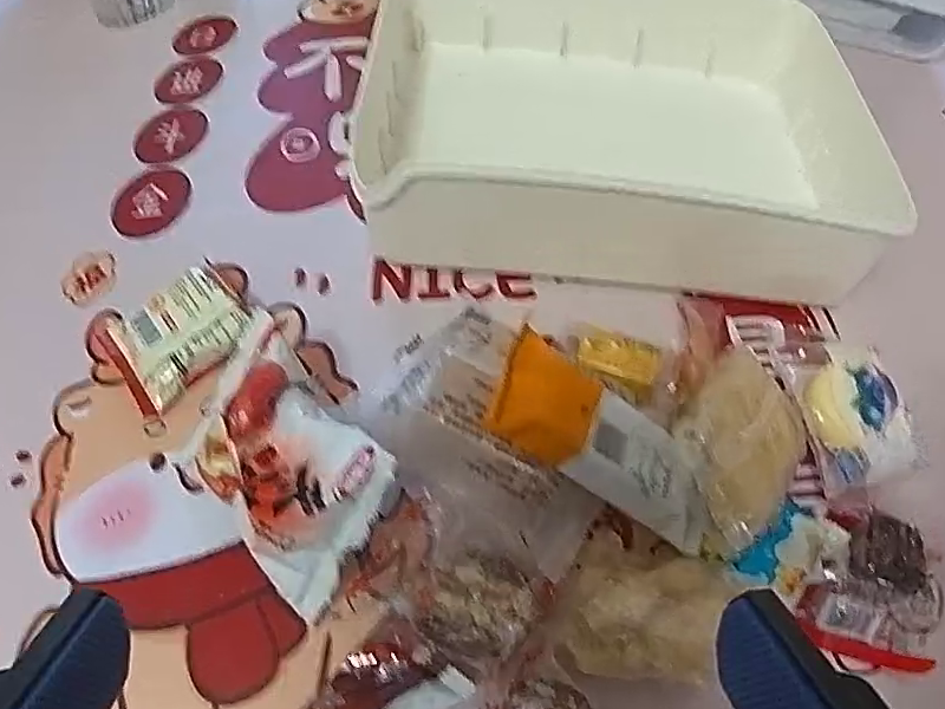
Operator: Need the closer of the small packet at (186, 331) and the white barcode packet at (632, 464) to the camera.
Robot: the white barcode packet
